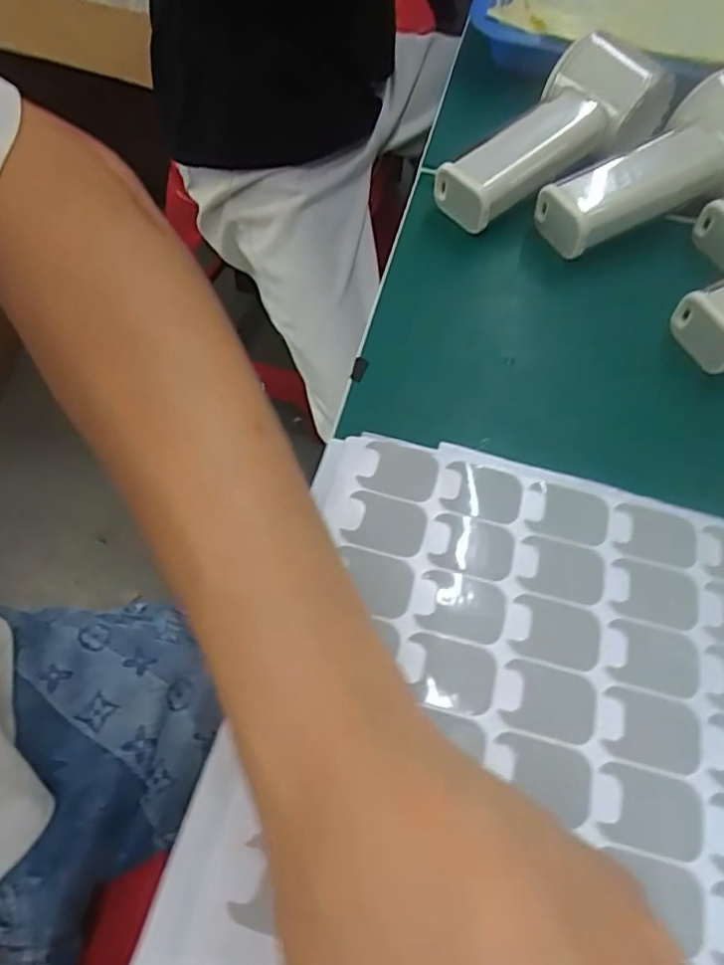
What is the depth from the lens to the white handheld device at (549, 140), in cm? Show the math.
Edge pixels: (462, 229), (649, 56)
Real size across the view ≈ 14.5 cm
Apparent size = sqrt((649 - 462)^2 + (229 - 56)^2) = 255 px
Focal length ≈ 620 px
Depth = focal length * real size / apparent size = 620 * 14.5 / 255 = 35.3 cm
